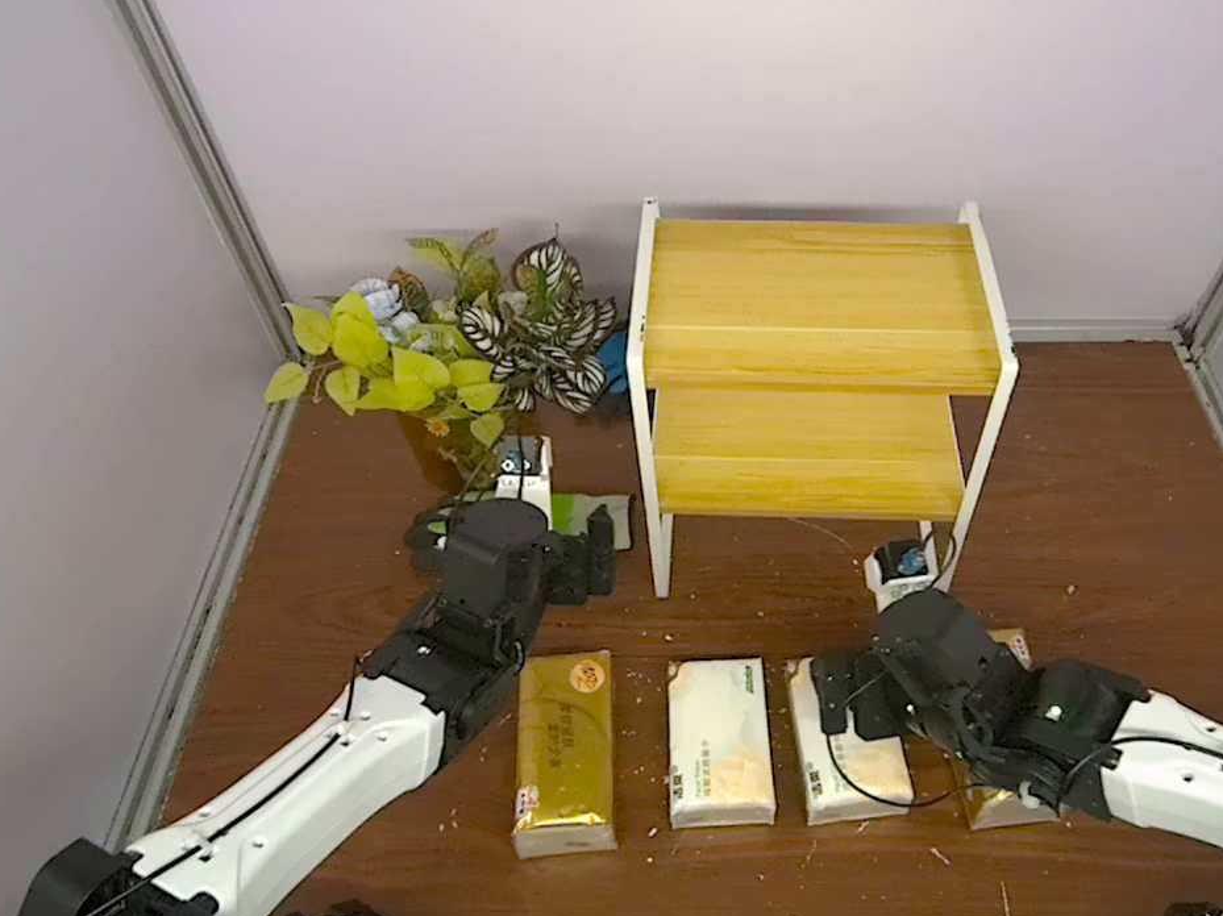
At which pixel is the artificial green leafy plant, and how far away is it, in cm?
(462, 332), 84.9 cm
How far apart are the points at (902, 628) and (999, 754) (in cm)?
9.4
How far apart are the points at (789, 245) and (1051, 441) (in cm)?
47.9
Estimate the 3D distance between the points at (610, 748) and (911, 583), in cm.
30.4
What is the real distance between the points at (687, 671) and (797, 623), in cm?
15.0
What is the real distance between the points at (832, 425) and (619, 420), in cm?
31.1
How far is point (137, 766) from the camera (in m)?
0.94
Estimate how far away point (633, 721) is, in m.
0.91
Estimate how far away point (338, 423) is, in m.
1.16
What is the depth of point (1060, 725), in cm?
56.7
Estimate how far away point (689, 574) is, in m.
1.01
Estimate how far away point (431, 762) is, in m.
0.59
